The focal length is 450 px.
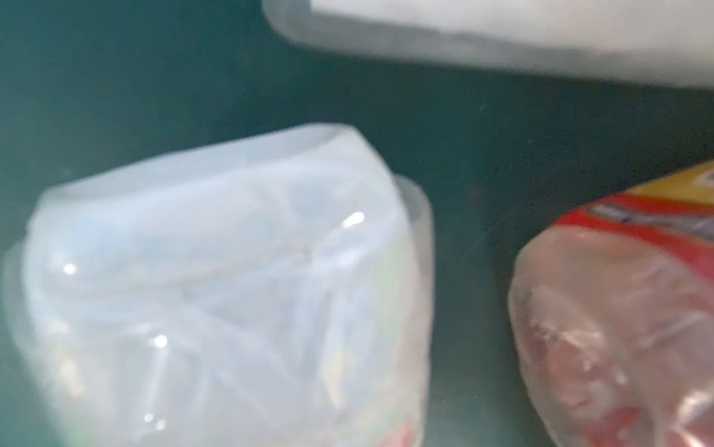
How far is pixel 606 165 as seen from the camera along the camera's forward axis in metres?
0.121

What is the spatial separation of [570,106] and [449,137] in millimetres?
29

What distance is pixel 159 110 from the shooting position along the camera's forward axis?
10.1 centimetres

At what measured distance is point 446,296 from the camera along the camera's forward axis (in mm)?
119

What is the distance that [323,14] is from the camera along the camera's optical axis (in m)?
0.104

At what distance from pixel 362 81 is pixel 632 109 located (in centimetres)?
6.6

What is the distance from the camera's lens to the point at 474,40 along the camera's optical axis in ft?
0.364

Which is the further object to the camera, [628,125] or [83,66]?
[628,125]

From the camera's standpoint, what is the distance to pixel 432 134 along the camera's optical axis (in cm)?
11.3

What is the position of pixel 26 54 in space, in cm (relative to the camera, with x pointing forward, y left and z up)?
(9.4, 7.2, 3.4)

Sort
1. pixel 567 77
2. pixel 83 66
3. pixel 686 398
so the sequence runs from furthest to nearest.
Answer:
pixel 567 77
pixel 83 66
pixel 686 398

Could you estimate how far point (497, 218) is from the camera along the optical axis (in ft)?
0.389

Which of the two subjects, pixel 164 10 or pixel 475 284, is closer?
pixel 164 10

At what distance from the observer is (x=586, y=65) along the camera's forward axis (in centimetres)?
11.7

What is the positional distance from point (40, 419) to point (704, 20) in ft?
0.601

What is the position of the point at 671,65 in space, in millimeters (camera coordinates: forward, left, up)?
(120, -72, 33)

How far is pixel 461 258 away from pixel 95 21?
0.098m

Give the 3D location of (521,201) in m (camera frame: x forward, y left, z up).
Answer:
(0.119, -0.039, 0.004)

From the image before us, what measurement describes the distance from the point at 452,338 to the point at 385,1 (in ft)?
0.253

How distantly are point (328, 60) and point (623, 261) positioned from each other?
7.0 cm

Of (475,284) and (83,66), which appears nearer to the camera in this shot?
(83,66)

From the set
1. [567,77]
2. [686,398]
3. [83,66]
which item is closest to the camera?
[686,398]

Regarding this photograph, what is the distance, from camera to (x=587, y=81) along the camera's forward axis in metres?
0.118
